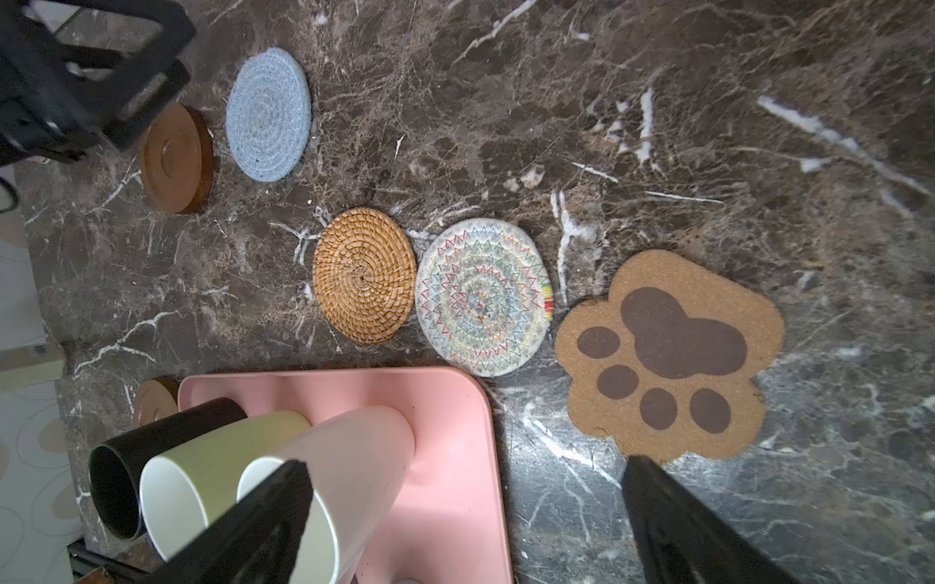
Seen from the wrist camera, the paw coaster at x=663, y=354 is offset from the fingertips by 11.8 centimetres right.
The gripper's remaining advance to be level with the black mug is 12.3 centimetres.
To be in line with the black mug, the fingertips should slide 28.1 centimetres left.
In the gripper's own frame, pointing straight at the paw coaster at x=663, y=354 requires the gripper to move down.
